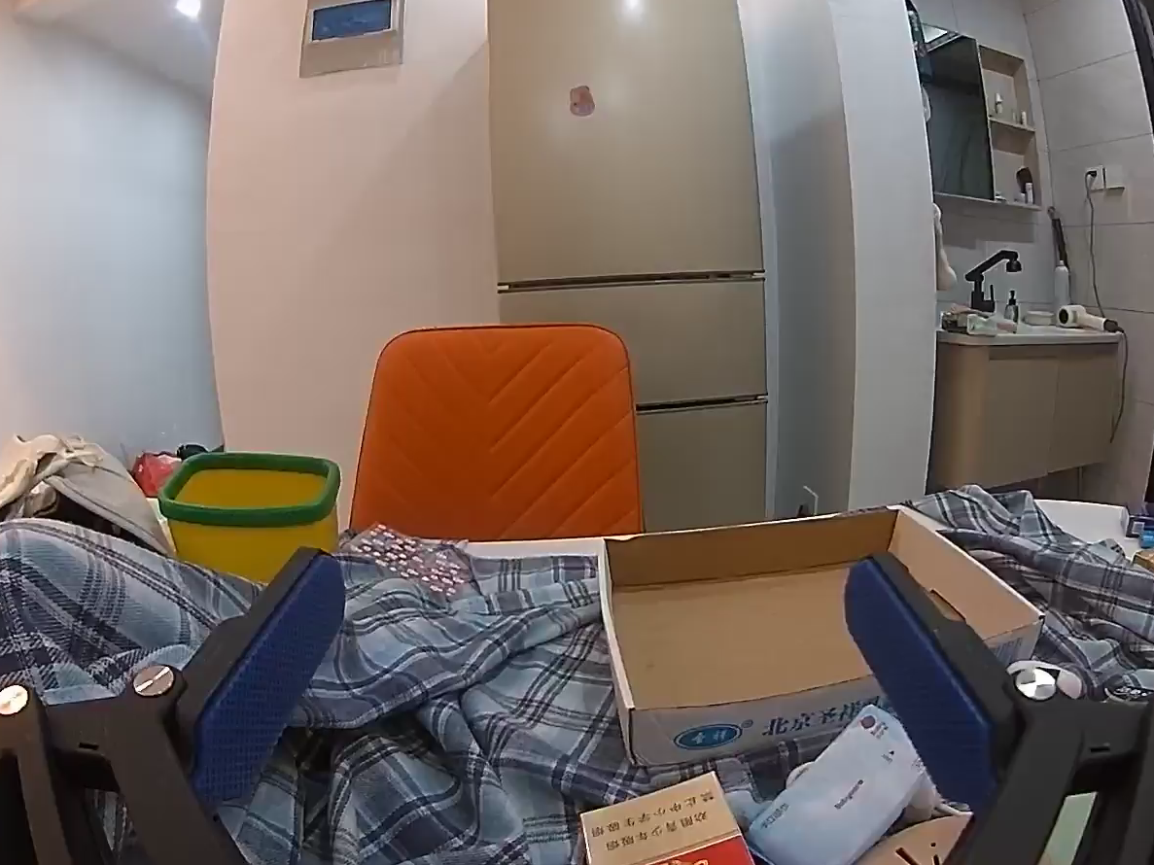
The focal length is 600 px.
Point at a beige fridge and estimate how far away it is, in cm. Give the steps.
Location: (622, 146)
Opposite edges: (496, 228), (758, 212)
Apparent size = √((758 − 496)² + (228 − 212)²) = 262 px
True size ≈ 50.4 cm
Depth = focal length × true size ÷ apparent size = 600 × 50.4 ÷ 262 = 115.4 cm
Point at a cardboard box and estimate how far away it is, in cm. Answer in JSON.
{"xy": [730, 646], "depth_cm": 33.0}
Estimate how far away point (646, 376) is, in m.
1.129
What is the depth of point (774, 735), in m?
0.231
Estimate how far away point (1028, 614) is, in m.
0.252
